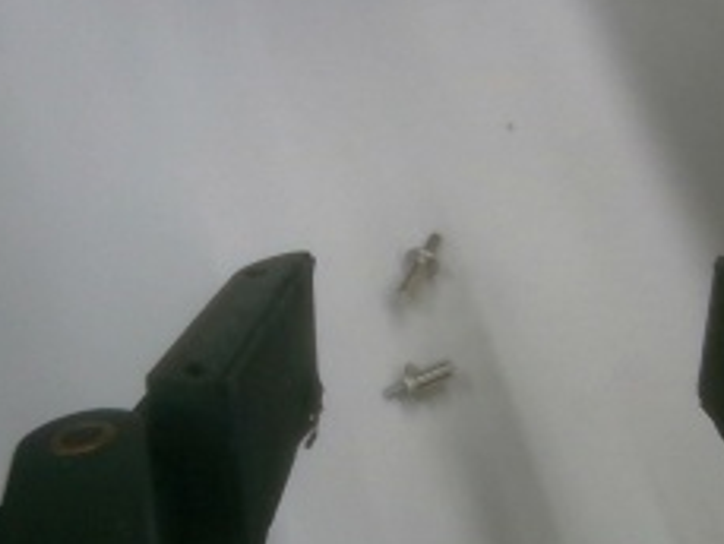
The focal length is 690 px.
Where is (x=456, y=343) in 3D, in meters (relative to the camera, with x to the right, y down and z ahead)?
(0.023, 0.017, 0.162)

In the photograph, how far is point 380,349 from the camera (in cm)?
16.3

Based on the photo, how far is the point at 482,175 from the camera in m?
0.174

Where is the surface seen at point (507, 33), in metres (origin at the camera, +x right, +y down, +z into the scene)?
(0.040, -0.066, 0.184)

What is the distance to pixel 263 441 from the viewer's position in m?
0.078

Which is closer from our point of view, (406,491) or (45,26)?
(406,491)

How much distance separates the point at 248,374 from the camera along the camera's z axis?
0.074 m

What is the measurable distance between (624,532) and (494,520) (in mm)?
30

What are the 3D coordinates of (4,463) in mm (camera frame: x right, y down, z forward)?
(-76, 41, 158)

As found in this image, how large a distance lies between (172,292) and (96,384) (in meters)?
0.026

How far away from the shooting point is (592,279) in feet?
0.543

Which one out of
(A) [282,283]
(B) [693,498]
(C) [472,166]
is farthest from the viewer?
(C) [472,166]

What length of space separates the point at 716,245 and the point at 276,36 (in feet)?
0.419

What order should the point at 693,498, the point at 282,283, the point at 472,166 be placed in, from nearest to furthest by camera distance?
1. the point at 282,283
2. the point at 693,498
3. the point at 472,166

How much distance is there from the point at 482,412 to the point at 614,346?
1.43 inches

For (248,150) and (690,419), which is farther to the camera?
(248,150)

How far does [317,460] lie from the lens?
156mm

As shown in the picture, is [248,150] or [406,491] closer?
[406,491]

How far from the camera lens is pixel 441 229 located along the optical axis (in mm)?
170

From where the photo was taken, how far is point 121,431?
0.223ft

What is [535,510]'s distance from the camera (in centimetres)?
15.2

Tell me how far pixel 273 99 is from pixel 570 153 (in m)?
0.078

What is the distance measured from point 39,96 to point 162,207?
1.73 inches
